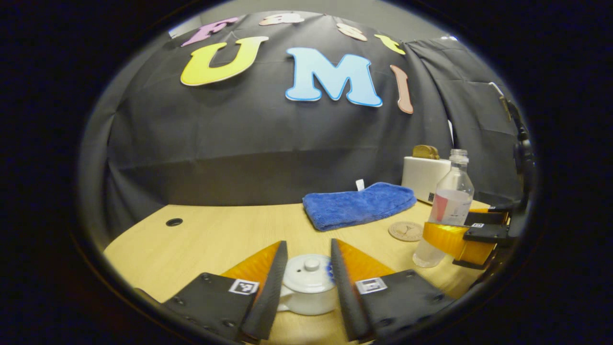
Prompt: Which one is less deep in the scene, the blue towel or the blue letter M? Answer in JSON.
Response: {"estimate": "blue towel"}

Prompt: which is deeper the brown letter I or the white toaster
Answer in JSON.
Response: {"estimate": "brown letter I"}

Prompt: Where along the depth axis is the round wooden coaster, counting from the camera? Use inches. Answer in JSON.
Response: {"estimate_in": 11}

